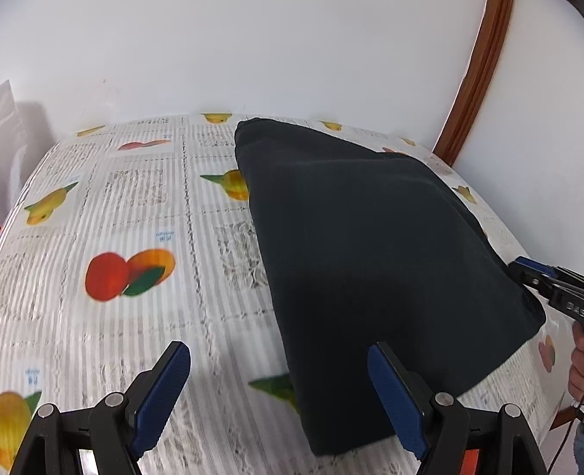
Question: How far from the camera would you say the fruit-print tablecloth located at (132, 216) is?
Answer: 23.5 centimeters.

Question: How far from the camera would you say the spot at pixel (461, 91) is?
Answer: 58.9 centimeters.

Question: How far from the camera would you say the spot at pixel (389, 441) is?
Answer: 13.5 centimeters.

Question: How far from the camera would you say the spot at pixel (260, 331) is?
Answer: 18.1 centimeters.

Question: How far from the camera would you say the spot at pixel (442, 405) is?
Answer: 6.2 centimeters.

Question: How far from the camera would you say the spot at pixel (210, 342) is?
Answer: 16.5 centimeters.

